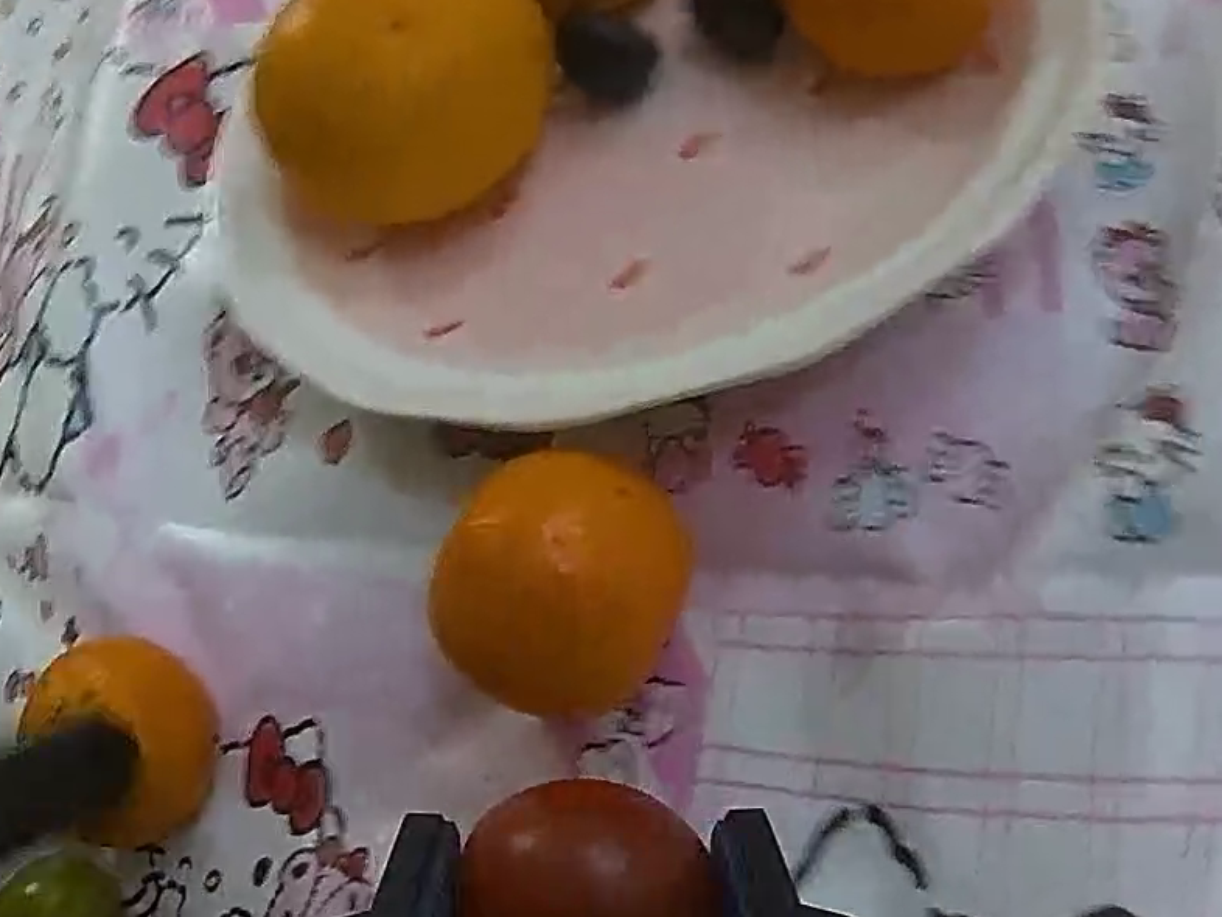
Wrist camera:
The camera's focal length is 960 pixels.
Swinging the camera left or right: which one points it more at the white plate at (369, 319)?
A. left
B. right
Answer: A. left
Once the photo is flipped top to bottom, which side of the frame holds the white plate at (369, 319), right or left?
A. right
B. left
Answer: B. left
